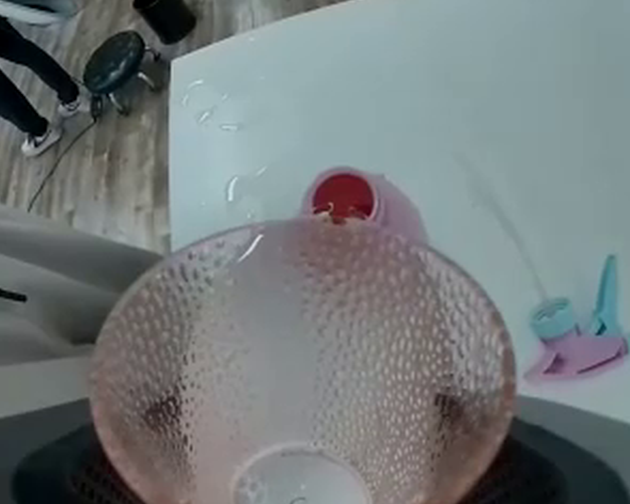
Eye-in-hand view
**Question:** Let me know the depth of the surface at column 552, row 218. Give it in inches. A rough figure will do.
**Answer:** 9 in

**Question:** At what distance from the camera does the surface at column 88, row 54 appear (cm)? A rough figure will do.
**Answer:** 161 cm

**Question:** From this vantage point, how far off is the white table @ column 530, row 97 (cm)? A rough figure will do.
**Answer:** 25 cm

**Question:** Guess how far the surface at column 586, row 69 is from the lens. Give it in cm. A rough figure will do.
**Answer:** 24 cm

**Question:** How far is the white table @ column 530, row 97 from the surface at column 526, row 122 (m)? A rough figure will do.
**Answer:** 0.03 m

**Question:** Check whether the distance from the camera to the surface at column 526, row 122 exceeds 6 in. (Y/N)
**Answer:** Y

